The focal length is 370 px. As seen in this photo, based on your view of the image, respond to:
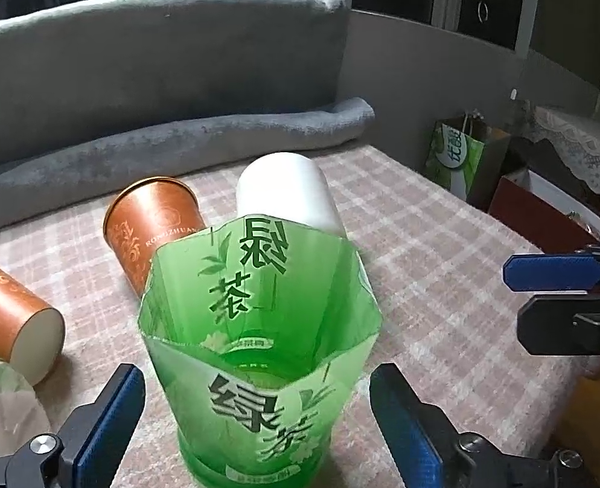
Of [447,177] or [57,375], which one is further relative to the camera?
[447,177]

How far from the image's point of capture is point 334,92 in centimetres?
51.3

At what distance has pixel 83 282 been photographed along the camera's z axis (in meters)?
0.241

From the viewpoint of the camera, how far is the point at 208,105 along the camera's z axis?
0.408 metres

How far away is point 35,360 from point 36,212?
0.653 ft

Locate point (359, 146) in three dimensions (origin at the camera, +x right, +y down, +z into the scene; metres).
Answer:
(0.081, -0.130, 0.484)

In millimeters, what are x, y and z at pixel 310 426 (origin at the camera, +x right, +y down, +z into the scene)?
(4, 49, 91)

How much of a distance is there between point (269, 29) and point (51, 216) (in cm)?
32.4

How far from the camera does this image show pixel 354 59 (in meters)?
0.501

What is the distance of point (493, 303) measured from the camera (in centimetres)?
27.1

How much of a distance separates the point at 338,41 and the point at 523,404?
47.5 centimetres

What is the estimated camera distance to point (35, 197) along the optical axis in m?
0.289

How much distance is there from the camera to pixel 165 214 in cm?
21.4

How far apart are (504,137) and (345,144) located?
488 mm

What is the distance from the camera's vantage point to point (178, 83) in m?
0.370

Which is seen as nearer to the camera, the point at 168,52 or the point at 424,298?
the point at 424,298

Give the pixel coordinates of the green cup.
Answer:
[262, 352]

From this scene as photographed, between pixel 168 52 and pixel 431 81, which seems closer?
pixel 168 52
